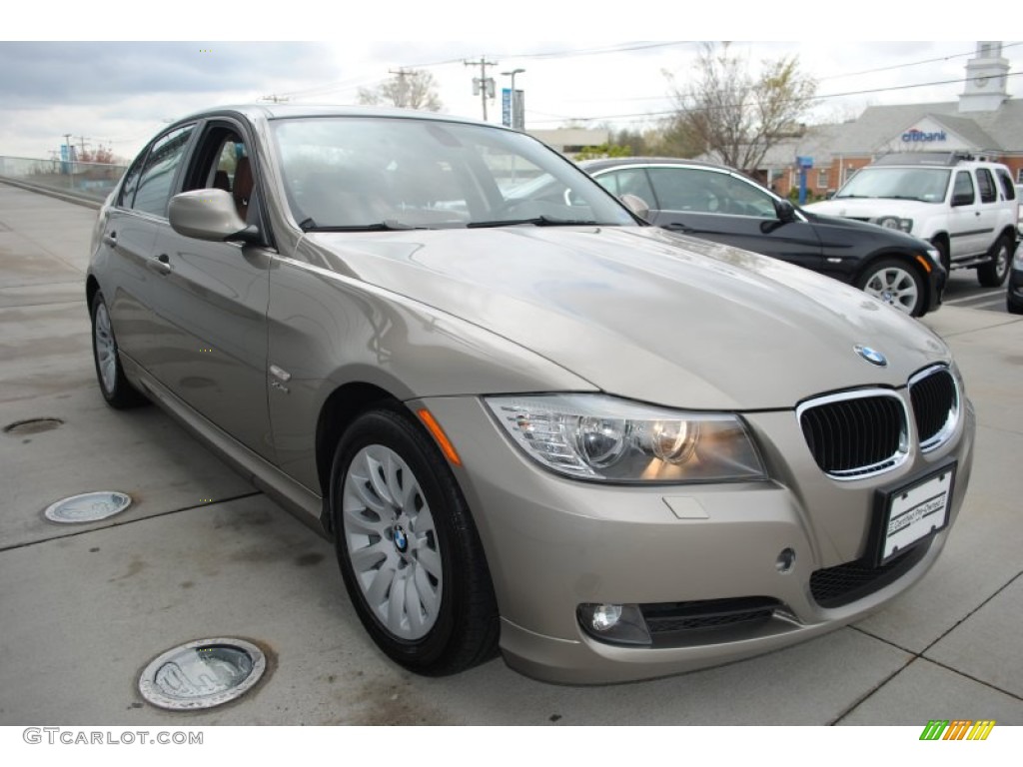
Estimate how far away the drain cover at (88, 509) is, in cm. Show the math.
Endpoints: (43, 514), (132, 499)
Actual size ≈ 38.1 cm
Apparent size = √((132 − 43)² + (514 − 499)²) = 90 px
Focal length ≈ 870 px
Distance from the camera = focal length × actual size / apparent size = 870 × 38.1 / 90 = 368.3 cm
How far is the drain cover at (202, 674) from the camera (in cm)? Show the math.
Endpoints: (136, 684), (268, 665)
Actual size ≈ 38.0 cm
Apparent size = √((268 − 136)² + (684 − 665)²) = 133 px
Distance from the camera = focal length × actual size / apparent size = 870 × 38.0 / 133 = 248.6 cm
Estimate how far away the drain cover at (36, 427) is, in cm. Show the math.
Endpoints: (2, 432), (63, 420)
Actual size ≈ 33.8 cm
Apparent size = √((63 − 2)² + (432 − 420)²) = 62 px
Distance from the camera = focal length × actual size / apparent size = 870 × 33.8 / 62 = 474.3 cm
